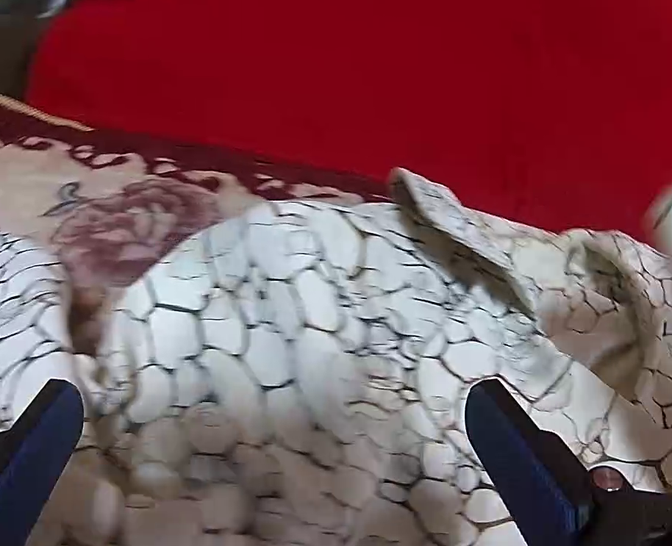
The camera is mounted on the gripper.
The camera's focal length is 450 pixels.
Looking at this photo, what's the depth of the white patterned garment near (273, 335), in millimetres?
It's 204 mm away.
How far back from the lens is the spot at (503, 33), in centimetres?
The depth is 43.6 cm.
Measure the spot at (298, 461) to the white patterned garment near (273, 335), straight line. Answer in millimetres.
Roughly 63 mm in a straight line.
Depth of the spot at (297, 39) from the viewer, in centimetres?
About 45.9 cm.
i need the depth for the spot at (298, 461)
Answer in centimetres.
Estimated at 16.1 cm.
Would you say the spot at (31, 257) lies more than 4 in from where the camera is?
Yes
